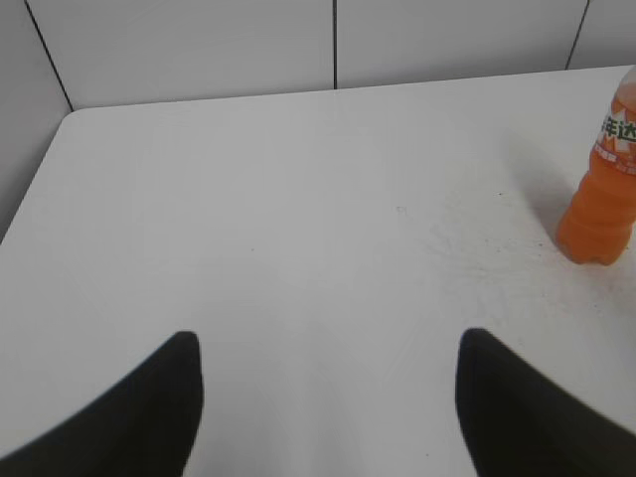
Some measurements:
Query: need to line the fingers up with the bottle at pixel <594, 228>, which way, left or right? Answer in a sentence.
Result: With respect to the fingers, the bottle at pixel <594, 228> is located on the right.
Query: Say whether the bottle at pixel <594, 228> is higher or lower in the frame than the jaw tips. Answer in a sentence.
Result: In the frame, the bottle at pixel <594, 228> appears higher than the jaw tips.
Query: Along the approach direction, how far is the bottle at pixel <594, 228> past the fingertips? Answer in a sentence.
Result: Along where the gripper points, the separation between its tips and the bottle at pixel <594, 228> is 320 mm.
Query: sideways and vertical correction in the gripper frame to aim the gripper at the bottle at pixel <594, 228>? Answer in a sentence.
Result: In the gripper frame, pointing the fingers straight at the bottle at pixel <594, 228> calls for a shift of 247 mm to the right and 90 mm down.
